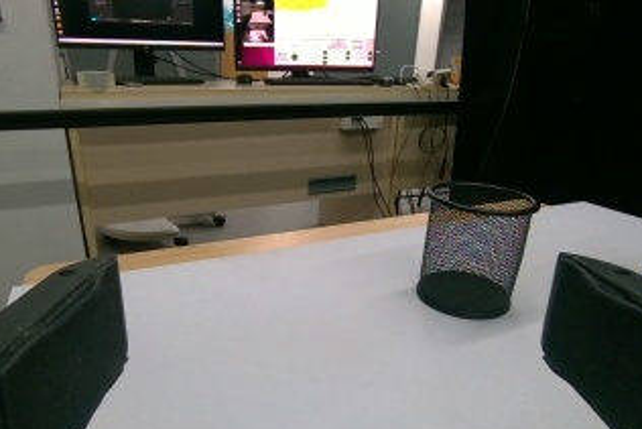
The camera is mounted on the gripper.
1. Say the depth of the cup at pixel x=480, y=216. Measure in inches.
about 13.3 in
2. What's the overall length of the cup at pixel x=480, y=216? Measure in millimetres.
about 124 mm
